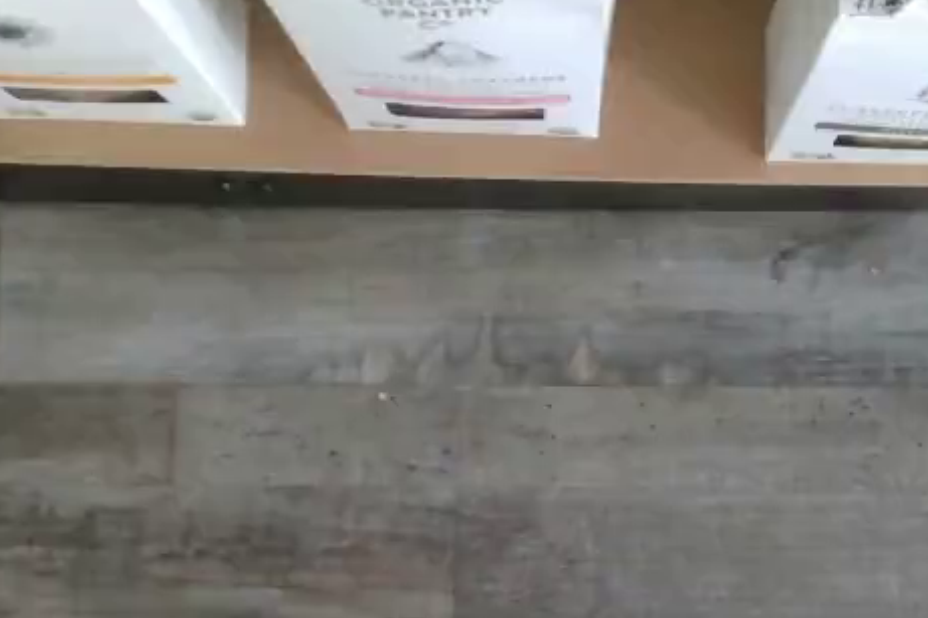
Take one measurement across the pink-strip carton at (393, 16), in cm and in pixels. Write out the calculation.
Real span ≈ 12.2 cm
Edges: (274, 16), (612, 16)
Span in the image = 612 − 274 = 338 px
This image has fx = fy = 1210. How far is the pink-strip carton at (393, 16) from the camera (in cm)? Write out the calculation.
Depth = focal length × real span / span in the image = 1210 × 12.2 / 338 = 43.7 cm
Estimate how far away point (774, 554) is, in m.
0.631
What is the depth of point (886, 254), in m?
0.648
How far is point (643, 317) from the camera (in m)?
0.645
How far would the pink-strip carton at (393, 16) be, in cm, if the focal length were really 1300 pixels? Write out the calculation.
Depth = focal length × real span / span in the image = 1300 × 12.2 / 338 = 46.9 cm
